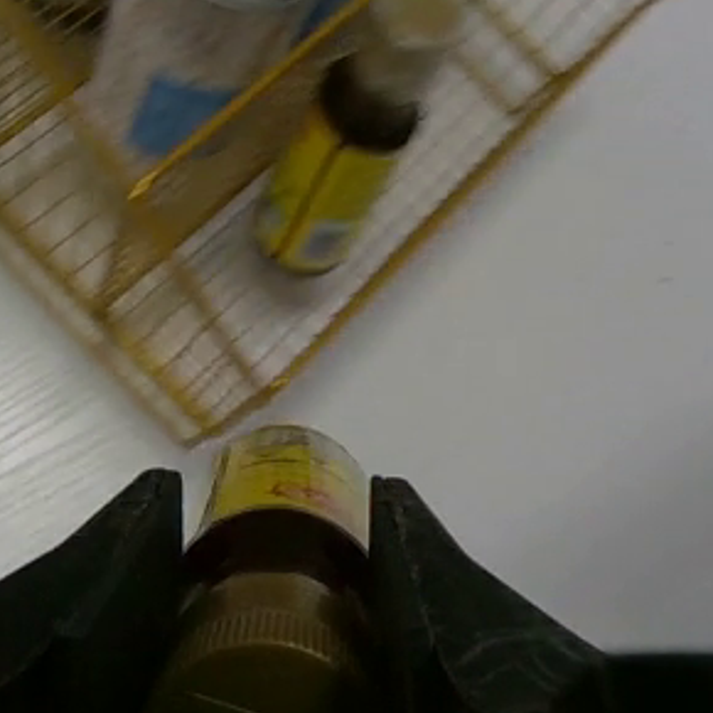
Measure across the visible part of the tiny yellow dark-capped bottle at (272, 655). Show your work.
Real size ≈ 2.3 cm
Edge pixels: (177, 628), (385, 688)
Size in the image = sqrt((385 - 177)^2 + (688 - 628)^2) = 216 px
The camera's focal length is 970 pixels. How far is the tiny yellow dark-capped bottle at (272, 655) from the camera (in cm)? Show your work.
Distance from the camera = focal length * real size / size in the image = 970 * 2.3 / 216 = 10.3 cm
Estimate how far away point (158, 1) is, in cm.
28.6
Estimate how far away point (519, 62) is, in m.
0.52
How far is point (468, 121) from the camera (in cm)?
49.9
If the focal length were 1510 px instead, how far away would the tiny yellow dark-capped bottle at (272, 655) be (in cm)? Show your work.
Distance from the camera = focal length * real size / size in the image = 1510 * 2.3 / 216 = 16.1 cm
